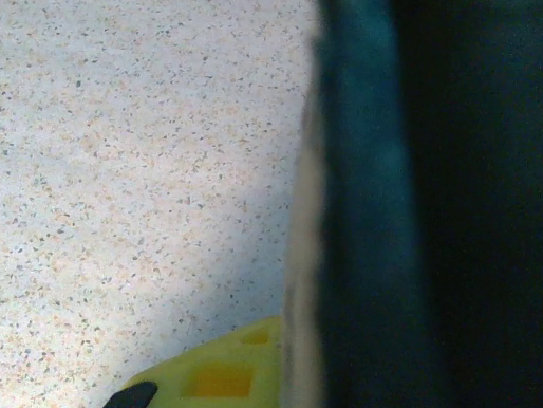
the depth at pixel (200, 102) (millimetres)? 311 millimetres
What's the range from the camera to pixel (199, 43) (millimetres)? 321 millimetres
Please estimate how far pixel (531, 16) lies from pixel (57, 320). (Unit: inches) 15.1 inches
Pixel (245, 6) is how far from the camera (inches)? 13.1 inches
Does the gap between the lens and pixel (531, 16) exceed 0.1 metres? yes
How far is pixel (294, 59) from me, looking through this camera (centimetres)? 32.6 centimetres
